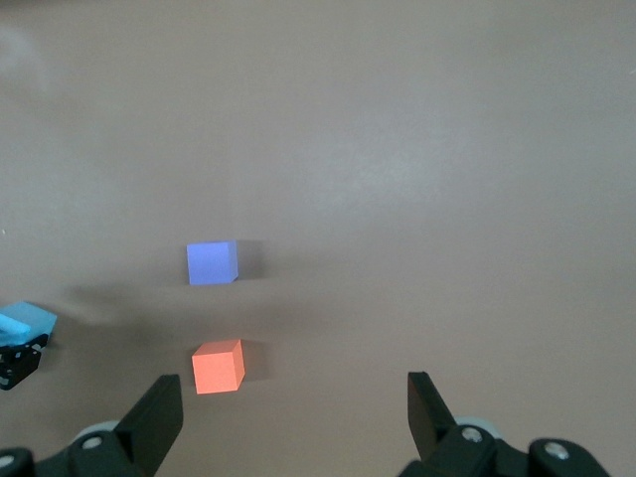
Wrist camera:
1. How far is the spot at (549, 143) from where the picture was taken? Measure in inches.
Close to 23.7 in.
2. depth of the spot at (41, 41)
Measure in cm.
That's 58.5 cm.
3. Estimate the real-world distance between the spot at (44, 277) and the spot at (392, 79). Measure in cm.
They're about 63.9 cm apart.
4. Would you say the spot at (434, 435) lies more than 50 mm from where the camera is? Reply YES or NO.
YES
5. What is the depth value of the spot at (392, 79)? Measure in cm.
Looks like 59.1 cm.
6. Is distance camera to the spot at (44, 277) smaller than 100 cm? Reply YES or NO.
YES
